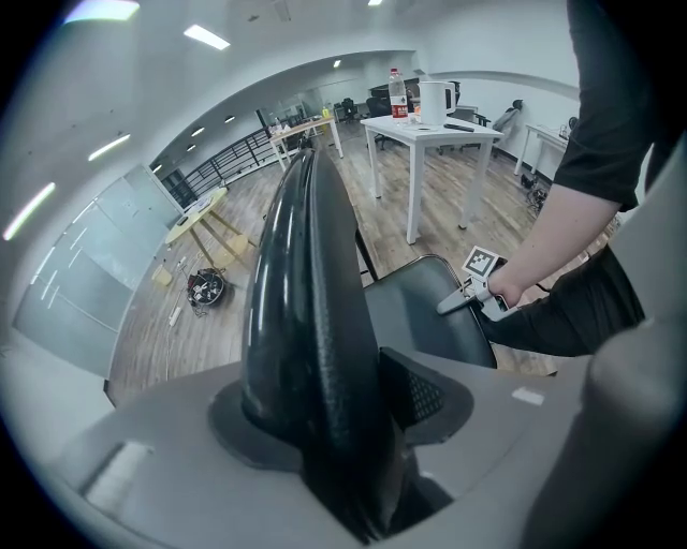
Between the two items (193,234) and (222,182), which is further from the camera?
(222,182)

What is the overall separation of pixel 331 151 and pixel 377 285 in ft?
12.184

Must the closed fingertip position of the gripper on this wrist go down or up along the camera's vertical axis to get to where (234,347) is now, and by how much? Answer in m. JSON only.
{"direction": "down", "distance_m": 0.502}

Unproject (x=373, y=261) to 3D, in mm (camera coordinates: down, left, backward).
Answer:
(-75, -227, -1152)

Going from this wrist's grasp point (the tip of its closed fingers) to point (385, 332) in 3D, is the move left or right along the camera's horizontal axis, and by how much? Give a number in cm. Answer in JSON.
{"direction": "right", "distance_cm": 10.7}

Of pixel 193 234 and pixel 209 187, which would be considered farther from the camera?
pixel 209 187

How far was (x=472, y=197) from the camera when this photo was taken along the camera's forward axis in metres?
0.909

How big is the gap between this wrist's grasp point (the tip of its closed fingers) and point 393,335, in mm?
321

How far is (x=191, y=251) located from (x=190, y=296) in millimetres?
1419

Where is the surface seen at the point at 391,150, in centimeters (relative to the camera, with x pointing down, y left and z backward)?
(-212.2, -87.0, -239.0)

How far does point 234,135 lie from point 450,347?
646.7 cm

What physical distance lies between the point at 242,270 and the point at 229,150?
438.3 cm

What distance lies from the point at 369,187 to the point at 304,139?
2901 mm

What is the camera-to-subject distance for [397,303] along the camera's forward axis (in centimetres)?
42.3

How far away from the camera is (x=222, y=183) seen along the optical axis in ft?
11.262

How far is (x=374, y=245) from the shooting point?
123.9 centimetres

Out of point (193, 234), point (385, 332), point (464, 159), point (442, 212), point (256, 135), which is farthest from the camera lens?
point (256, 135)

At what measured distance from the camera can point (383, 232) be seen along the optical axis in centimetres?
129.7

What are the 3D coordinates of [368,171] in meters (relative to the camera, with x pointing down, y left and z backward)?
(-1.426, -0.385, -2.066)

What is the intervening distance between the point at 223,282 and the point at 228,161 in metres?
4.505

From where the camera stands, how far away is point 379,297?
459mm

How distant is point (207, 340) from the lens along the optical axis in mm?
1065

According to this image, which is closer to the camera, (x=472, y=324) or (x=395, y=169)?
(x=472, y=324)

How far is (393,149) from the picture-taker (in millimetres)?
2410

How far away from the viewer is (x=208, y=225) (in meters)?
0.931

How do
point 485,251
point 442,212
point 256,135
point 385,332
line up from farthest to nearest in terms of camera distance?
point 256,135 → point 442,212 → point 385,332 → point 485,251

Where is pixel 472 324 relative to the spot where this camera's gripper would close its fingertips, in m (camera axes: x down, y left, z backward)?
(0.066, -0.286, -0.186)
